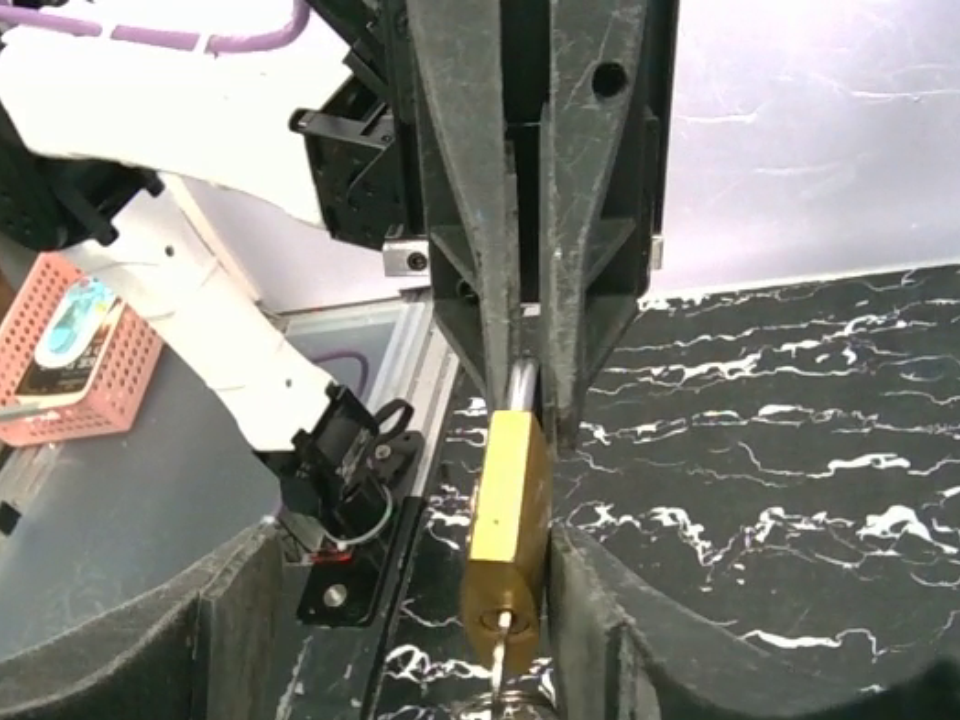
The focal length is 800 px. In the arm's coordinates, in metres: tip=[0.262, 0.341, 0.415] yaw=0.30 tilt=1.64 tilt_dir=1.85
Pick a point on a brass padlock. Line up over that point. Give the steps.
Brass padlock: pixel (508, 515)
Going straight down, the gripper lands: below the image
Error right in the image: about 0.023 m
Error up in the image: about -0.013 m, ignoring height (the point only appears above the landing spot because of the viewpoint)
Image right, in the arm's axes = (cos(yaw), sin(yaw)) = (cos(0.30), sin(0.30)) = (0.955, 0.296)
Image up, in the arm's axes = (-sin(yaw), cos(yaw)) = (-0.296, 0.955)
Move = error right * image right + error up * image up = 0.023 * (0.955, 0.296) + (-0.013) * (-0.296, 0.955) = (0.026, -0.006) m
Target = tip + move = (0.262, 0.341) + (0.026, -0.006) = (0.288, 0.335) m
Length of the move = sqrt(0.026^2 + (-0.006)^2) = 0.027 m
Lined up already (within 0.02 m)? 0.027 >= 0.02, so no
